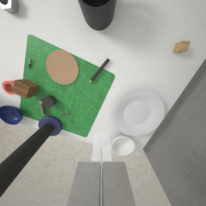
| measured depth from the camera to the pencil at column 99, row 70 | 10.6 in |
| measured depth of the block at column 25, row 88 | 10.2 in |
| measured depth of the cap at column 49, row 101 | 11.5 in |
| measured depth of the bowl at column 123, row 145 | 15.1 in |
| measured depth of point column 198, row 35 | 9.6 in |
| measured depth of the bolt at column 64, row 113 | 12.9 in |
